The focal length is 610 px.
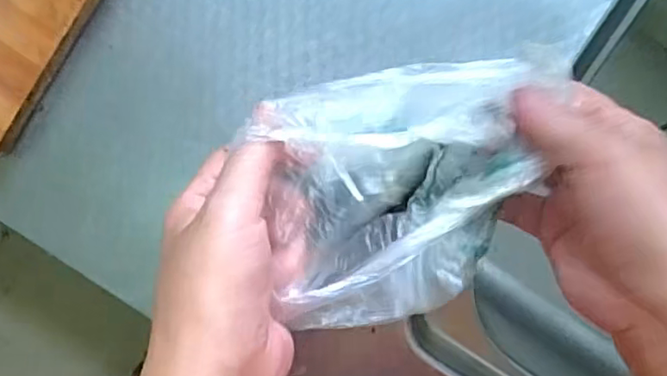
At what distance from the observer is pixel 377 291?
0.28m

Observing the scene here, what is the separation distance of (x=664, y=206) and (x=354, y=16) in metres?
0.21

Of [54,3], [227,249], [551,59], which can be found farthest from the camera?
[54,3]

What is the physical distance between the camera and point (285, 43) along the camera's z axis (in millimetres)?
366

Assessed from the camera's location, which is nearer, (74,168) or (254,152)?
(254,152)

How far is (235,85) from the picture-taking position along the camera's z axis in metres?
0.37

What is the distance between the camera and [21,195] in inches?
14.84

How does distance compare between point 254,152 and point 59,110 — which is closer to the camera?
point 254,152

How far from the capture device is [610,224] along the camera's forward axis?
0.24m

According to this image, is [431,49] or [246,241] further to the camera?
[431,49]

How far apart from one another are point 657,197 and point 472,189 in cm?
7.5

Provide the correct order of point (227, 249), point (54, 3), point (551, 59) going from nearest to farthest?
1. point (227, 249)
2. point (551, 59)
3. point (54, 3)

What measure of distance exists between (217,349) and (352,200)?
0.277ft

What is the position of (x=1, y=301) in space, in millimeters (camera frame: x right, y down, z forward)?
(-617, 211, 1134)

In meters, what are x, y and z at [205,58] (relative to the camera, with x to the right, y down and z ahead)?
(-0.077, -0.078, 0.369)

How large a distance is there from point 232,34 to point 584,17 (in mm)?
208

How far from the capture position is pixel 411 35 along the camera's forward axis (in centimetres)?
36.1

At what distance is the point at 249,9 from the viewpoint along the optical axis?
366 mm

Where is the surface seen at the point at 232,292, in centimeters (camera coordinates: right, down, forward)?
(-3.8, 3.9, 23.0)

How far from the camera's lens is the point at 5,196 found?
1.239 ft

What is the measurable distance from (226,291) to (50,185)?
0.20 m

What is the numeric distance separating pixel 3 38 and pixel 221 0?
12.6 centimetres

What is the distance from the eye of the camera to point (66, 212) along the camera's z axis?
1.233 feet
